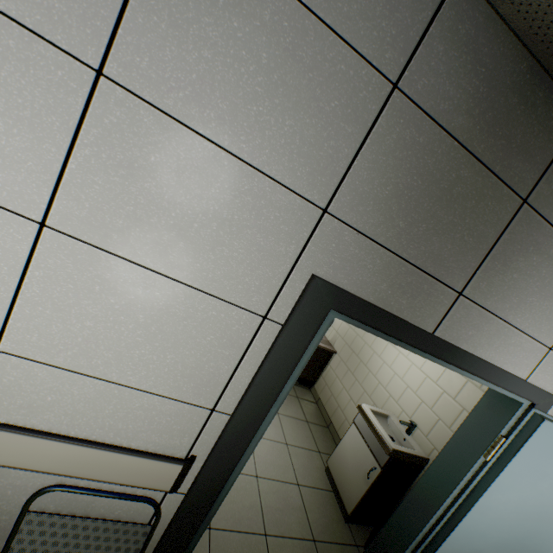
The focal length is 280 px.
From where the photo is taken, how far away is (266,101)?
91 centimetres

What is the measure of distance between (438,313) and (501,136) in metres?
0.78

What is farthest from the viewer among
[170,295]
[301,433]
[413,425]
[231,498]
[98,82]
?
[301,433]

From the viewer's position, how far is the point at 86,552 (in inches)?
46.9

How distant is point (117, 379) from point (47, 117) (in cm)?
91

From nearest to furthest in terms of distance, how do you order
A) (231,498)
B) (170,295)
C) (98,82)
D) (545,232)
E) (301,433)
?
1. (98,82)
2. (170,295)
3. (545,232)
4. (231,498)
5. (301,433)

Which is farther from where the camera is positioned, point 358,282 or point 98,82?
point 358,282

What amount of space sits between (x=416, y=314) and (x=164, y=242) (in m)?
1.15

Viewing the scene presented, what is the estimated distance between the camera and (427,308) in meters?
1.31

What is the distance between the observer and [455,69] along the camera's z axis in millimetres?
1003

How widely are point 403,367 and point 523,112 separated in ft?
9.94

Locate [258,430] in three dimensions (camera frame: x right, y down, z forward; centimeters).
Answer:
(-8, 73, 132)

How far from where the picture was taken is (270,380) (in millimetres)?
1216

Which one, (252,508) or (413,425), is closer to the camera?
(252,508)

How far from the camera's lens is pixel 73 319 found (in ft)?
3.22

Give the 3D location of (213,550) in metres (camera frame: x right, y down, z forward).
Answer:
(-0.46, 2.01, 2.03)

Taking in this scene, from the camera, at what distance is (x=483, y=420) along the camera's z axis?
72.1 inches

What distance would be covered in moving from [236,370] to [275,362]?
17cm

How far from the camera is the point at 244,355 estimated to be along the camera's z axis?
117 cm

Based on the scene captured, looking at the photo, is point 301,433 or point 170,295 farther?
point 301,433

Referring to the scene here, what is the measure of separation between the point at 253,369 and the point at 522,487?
6.52ft

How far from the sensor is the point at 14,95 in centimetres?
77

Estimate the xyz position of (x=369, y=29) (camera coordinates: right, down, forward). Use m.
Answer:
(0.30, -0.81, 0.91)
